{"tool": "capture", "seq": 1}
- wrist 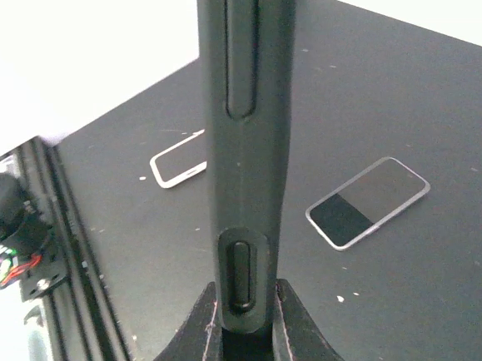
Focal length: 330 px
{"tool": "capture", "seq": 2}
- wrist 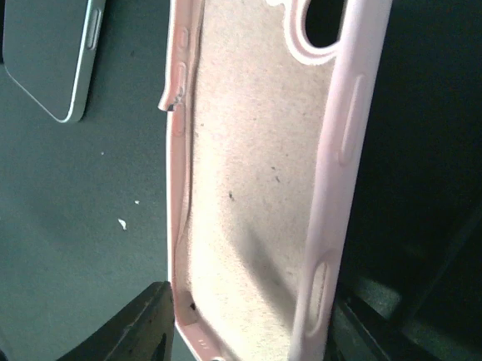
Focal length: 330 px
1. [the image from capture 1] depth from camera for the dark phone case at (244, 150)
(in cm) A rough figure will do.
Roughly 5 centimetres from the viewpoint.
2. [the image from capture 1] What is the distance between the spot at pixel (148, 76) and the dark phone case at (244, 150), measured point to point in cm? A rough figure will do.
roughly 76 centimetres
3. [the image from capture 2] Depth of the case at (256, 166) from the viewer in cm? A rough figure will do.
Depth: 11 centimetres.
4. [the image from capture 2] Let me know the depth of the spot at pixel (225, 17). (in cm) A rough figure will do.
Estimated at 11 centimetres.
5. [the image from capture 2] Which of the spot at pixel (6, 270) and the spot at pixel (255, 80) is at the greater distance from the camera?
The spot at pixel (6, 270) is farther.
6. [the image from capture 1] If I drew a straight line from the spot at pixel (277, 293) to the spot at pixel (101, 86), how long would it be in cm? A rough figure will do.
~74 centimetres
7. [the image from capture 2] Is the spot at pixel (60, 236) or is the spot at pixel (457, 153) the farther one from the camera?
The spot at pixel (60, 236) is deeper.
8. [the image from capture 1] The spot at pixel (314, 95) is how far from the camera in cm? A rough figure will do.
It's about 58 centimetres away.
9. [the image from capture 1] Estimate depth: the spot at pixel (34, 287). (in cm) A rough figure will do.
Its depth is about 46 centimetres.
